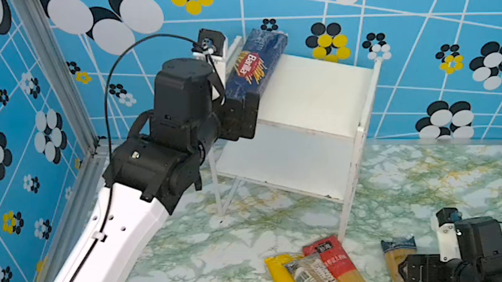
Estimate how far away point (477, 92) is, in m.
1.127
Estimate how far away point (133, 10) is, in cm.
98.3
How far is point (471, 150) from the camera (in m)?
1.210
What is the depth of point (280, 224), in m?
1.065
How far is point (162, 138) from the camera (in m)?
0.527
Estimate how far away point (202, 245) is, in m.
1.031
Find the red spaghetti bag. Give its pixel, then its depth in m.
(327, 250), 0.978 m
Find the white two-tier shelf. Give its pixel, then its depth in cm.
(307, 135), 78.8 cm
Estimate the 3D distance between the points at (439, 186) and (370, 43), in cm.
38.5
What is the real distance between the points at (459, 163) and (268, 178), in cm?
54.5
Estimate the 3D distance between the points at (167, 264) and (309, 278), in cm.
31.7
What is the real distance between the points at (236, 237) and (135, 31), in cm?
51.0
